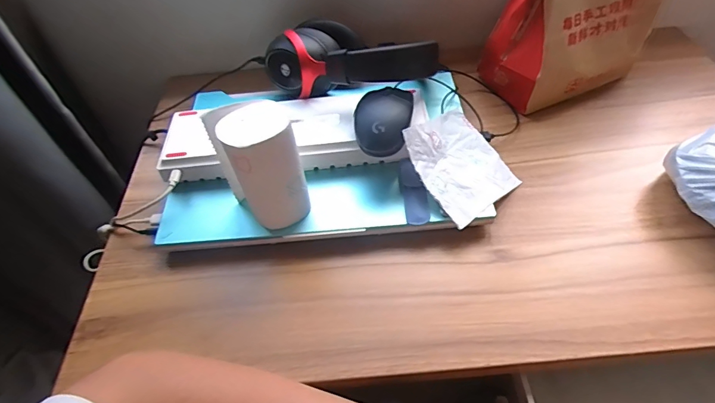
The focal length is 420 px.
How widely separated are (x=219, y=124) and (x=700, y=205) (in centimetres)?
45.7

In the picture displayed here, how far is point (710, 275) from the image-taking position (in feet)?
1.32

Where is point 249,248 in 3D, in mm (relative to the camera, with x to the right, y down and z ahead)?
(-112, 49, 441)

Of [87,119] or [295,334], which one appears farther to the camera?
[87,119]

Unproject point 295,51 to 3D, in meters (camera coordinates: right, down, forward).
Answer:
(-0.075, -0.181, 0.511)

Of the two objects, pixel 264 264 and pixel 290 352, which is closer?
pixel 290 352

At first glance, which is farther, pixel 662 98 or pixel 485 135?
pixel 662 98

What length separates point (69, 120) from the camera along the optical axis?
1.973ft

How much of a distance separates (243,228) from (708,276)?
45.7 centimetres

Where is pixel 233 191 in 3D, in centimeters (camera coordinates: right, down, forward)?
(-13.6, -1.1, 46.2)

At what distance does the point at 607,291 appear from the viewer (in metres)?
0.41

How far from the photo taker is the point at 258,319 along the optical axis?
40.7 centimetres

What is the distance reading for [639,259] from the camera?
422 millimetres

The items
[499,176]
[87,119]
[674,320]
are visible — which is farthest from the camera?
[87,119]

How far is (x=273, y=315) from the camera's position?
0.41 metres

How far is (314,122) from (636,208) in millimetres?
371

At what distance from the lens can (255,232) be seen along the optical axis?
450mm

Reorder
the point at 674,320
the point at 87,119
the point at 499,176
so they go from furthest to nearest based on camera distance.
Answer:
the point at 87,119, the point at 499,176, the point at 674,320

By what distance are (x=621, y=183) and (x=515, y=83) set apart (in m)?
0.17

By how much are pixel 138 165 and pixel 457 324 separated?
0.44 meters

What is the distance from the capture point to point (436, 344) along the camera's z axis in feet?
1.27

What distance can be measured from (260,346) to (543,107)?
1.468ft

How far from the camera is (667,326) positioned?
1.244 feet
